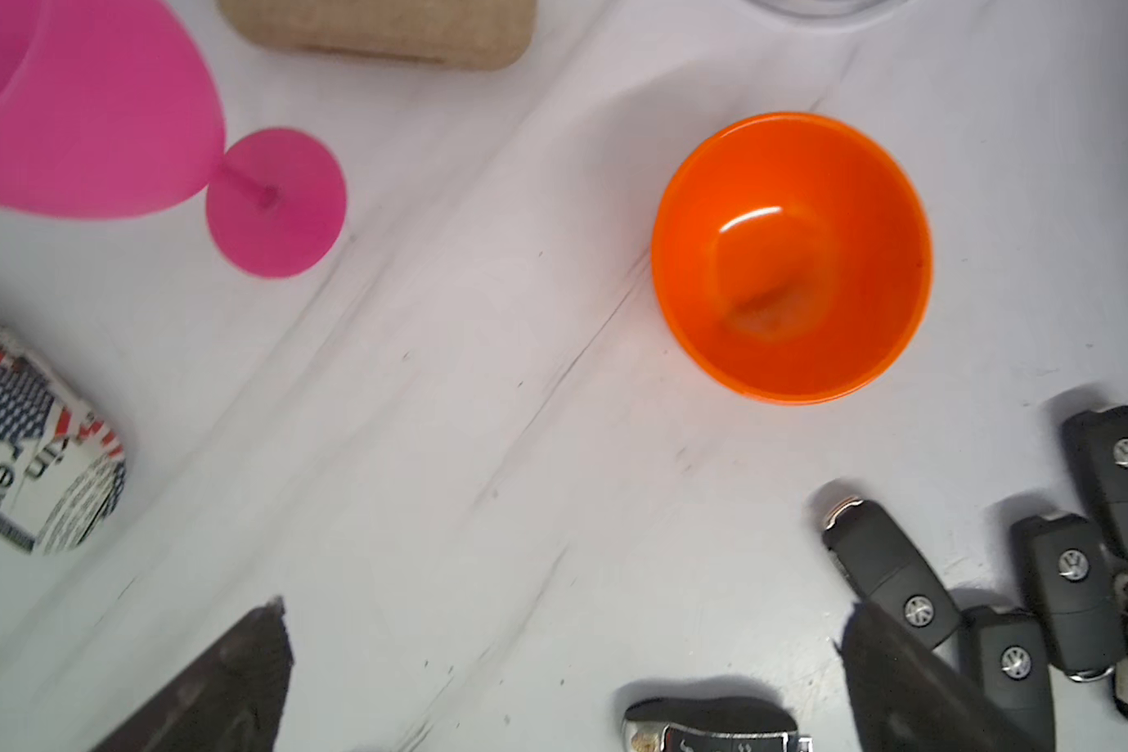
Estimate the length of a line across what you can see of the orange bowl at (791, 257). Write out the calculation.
Physical size ≈ 11.0 cm
Edge pixels: (792, 113), (792, 404)
Size in pixels = 404 − 113 = 291 px
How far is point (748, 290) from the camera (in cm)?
26.2
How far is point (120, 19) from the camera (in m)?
0.142
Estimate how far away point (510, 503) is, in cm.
26.9
